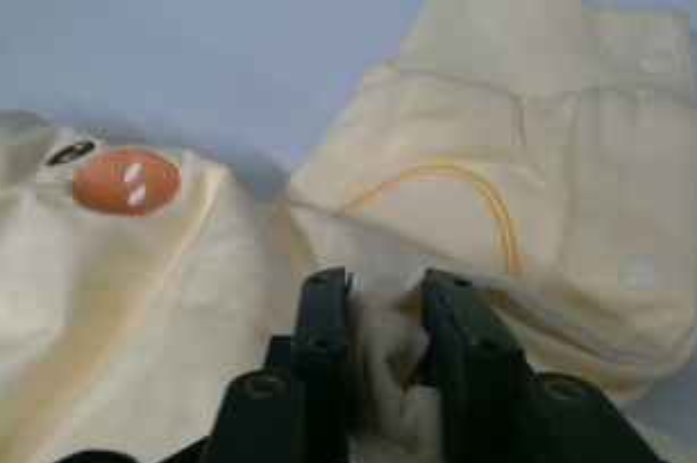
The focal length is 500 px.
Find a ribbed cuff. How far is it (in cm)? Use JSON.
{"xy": [534, 48], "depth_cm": 16.1}
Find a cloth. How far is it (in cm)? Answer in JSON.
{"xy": [89, 264], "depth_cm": 13.9}
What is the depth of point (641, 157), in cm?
12.0
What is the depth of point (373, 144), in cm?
16.8
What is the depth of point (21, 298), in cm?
14.4
